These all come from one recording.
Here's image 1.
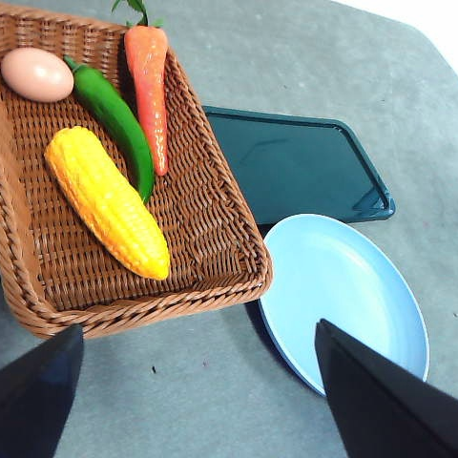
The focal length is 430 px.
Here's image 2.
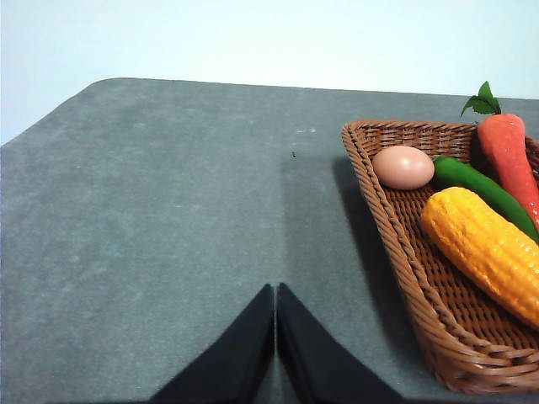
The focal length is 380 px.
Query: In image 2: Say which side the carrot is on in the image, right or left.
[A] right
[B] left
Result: A
